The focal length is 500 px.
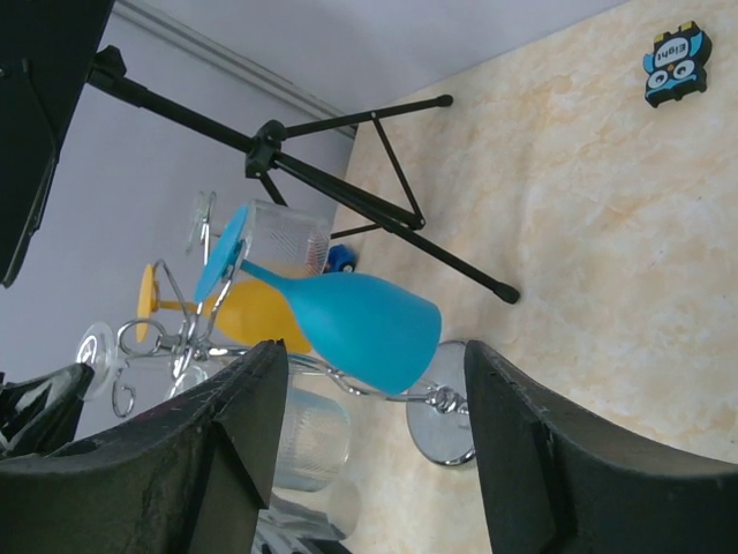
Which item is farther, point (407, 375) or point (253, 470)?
point (407, 375)

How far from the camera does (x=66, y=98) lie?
41.5cm

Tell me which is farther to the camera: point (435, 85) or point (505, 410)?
point (435, 85)

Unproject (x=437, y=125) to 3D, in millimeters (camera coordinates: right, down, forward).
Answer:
(106, -232, 762)

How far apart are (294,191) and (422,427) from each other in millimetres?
544

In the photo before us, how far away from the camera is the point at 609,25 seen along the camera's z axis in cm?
55.1

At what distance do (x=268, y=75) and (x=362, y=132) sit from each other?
19.6cm

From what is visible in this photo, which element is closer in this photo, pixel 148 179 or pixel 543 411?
pixel 543 411

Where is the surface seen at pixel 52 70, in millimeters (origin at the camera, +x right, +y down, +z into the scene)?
(-258, -168, 412)

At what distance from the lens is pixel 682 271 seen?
415 millimetres

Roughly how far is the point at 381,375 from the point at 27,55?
1.248ft

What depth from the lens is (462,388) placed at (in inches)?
21.70

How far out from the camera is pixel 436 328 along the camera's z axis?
0.369 metres

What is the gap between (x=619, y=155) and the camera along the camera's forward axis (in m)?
0.495

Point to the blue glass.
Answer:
(358, 323)

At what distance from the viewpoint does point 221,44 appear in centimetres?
85.6

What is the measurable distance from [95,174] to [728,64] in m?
0.817

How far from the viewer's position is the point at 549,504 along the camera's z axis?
72 mm
